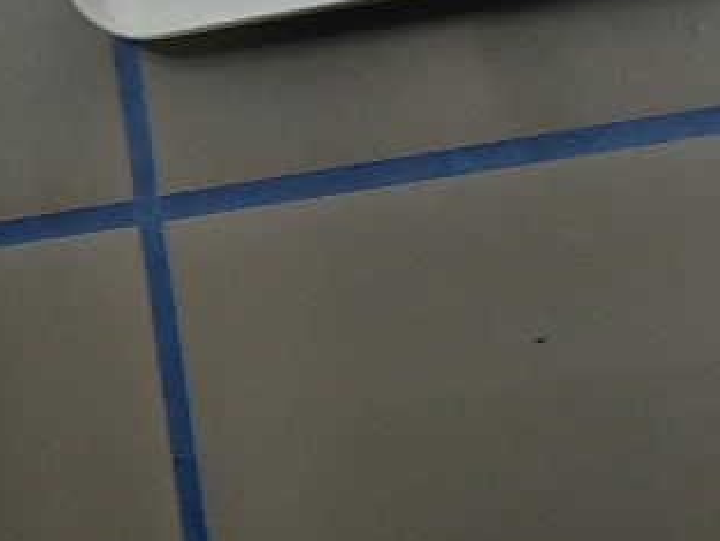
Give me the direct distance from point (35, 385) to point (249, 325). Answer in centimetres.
8.9 centimetres

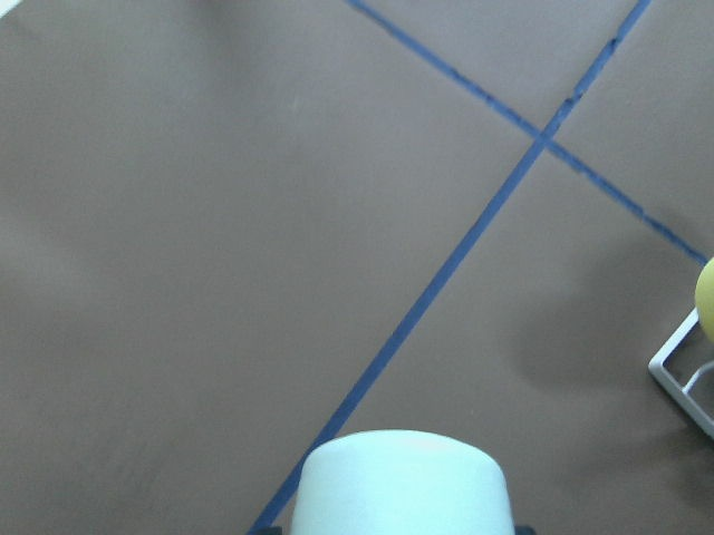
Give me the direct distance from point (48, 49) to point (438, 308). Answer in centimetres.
36.9 centimetres

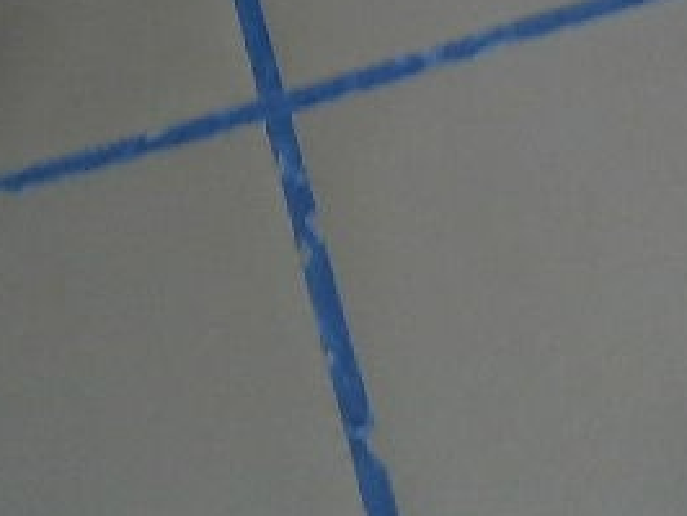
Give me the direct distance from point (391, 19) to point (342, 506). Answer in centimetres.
18.3 centimetres

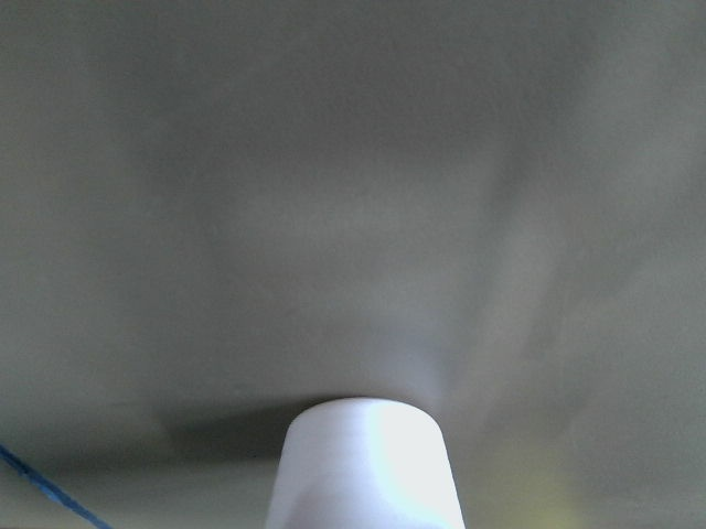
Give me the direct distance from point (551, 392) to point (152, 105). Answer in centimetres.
15.0 centimetres

